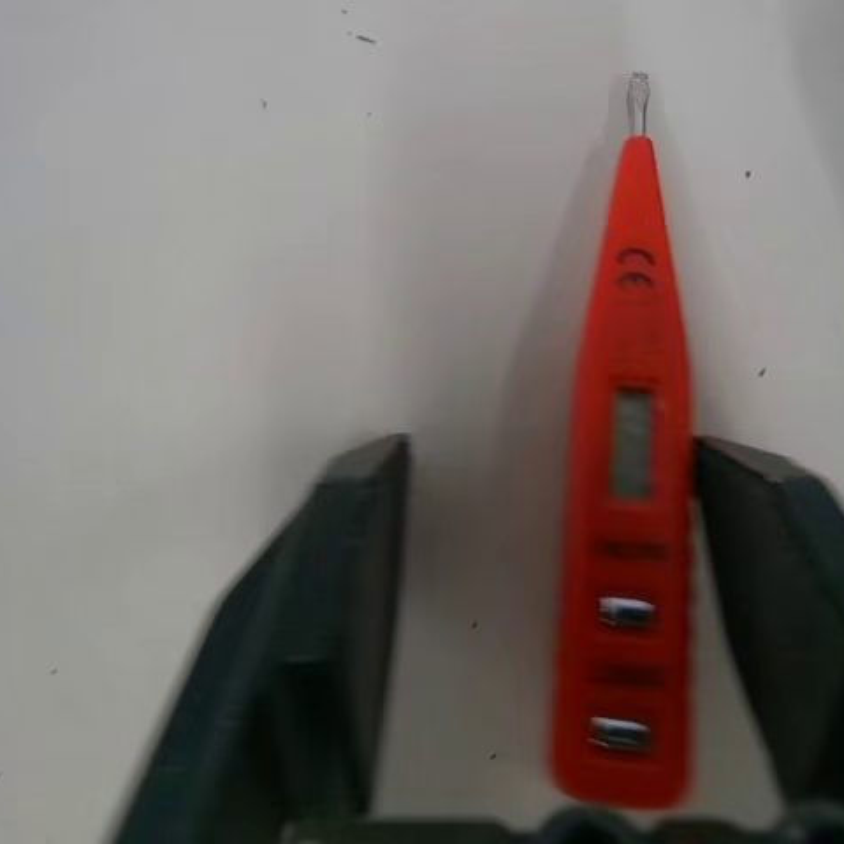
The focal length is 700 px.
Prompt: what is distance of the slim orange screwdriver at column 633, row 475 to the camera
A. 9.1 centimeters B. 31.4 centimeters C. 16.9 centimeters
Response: A.

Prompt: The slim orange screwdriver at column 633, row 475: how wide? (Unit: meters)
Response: 0.016 meters

